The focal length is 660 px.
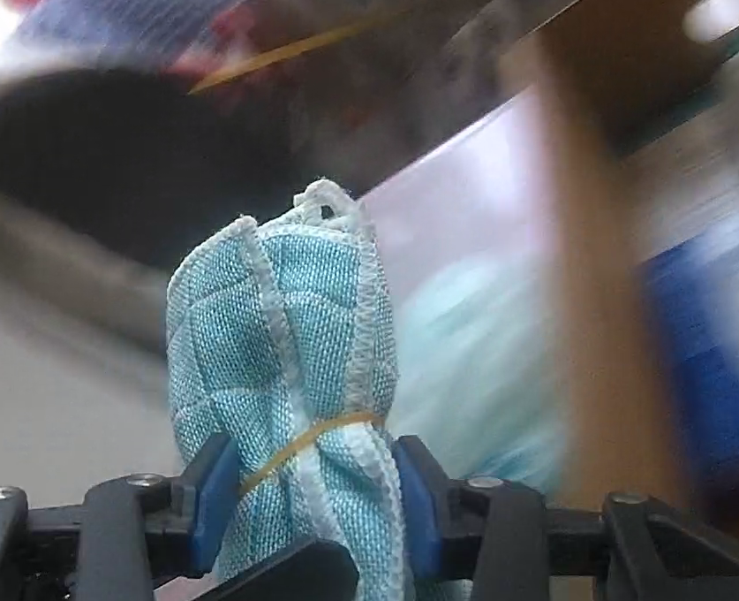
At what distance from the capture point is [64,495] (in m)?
0.626

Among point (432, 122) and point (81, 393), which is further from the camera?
point (432, 122)

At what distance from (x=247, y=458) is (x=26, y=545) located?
54mm

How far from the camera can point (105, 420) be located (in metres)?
0.701

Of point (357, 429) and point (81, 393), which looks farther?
point (81, 393)

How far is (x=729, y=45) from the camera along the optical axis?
13.03 inches

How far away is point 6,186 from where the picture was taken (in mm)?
739

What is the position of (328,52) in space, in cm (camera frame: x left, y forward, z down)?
(9.2, 153.4, -61.1)

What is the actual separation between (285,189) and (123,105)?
14.19 inches

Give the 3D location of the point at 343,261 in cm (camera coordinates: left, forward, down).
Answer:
(0.6, 14.2, -0.9)

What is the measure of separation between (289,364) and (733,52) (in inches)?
13.78

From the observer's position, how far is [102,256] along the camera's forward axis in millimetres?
822

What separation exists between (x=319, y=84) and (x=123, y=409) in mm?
1126

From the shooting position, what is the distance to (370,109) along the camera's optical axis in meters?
1.657

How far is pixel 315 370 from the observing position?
134 millimetres

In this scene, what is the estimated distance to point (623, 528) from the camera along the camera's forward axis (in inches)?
3.28

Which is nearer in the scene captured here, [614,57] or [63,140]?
[614,57]

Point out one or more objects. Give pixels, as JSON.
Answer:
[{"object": "rubber band", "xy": [275, 460]}]
